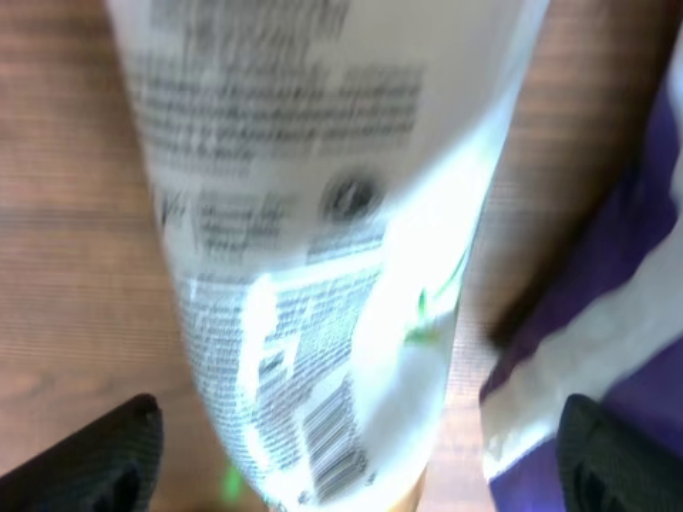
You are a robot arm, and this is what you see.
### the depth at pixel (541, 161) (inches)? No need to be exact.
Around 4 inches.

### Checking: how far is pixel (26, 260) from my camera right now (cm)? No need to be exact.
15 centimetres or so.

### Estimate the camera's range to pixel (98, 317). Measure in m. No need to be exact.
0.17 metres.

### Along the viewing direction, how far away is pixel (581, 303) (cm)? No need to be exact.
About 10 centimetres.

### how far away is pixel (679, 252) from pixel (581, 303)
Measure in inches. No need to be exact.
Roughly 1 inch.

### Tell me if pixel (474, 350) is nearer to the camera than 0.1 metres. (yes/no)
no

